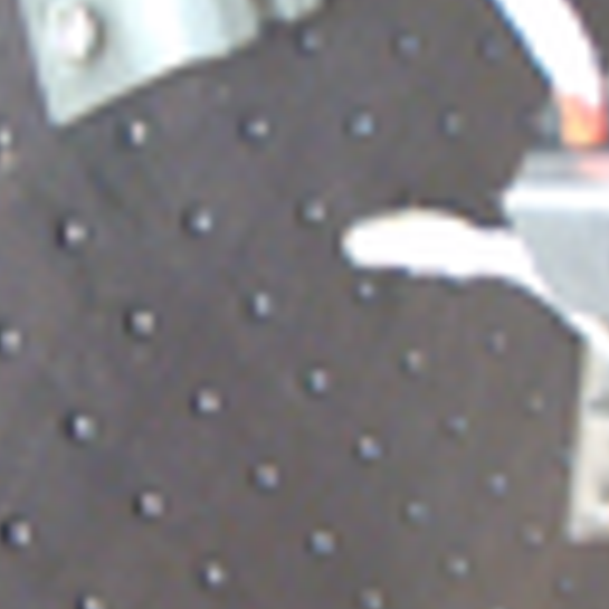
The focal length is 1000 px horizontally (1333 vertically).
<question>Camera-to-spot at x=347, y=575 range in centimetres? Just the number.</question>
<answer>28.6</answer>
<question>Camera-to-spot at x=318, y=547 range in centimetres? Just the number.</question>
<answer>28.3</answer>
<question>Camera-to-spot at x=23, y=442 range in centimetres? Just the number.</question>
<answer>22.8</answer>
<question>Camera-to-spot at x=233, y=375 range in centimetres? Just the number.</question>
<answer>26.0</answer>
<question>Camera-to-spot at x=61, y=52 range in centimetres? Just the number.</question>
<answer>22.1</answer>
